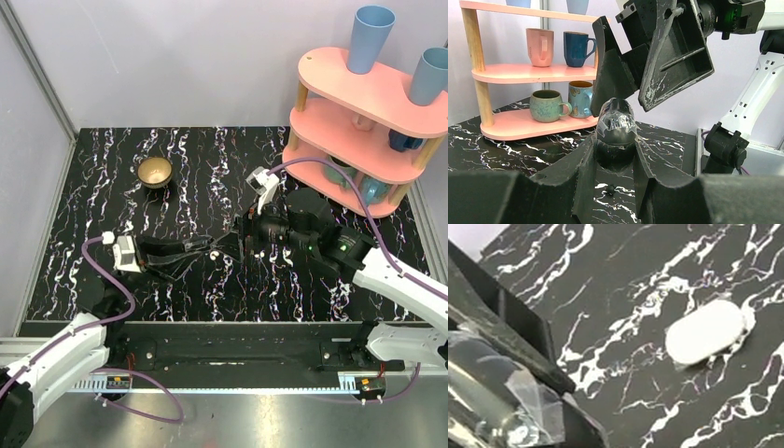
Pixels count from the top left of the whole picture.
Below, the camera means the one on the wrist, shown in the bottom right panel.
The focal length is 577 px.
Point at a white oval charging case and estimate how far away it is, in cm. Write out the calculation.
Pixel: (706, 332)
Edges: (666, 351), (741, 313)
Apparent span = √((741 - 666)² + (351 - 313)²) = 84 px
Actual span ≈ 6.8 cm
Depth = focal length × actual span / apparent span = 577 × 6.8 / 84 = 46.7 cm
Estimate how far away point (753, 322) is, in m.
0.472
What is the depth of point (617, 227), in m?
0.586
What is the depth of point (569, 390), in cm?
18.9
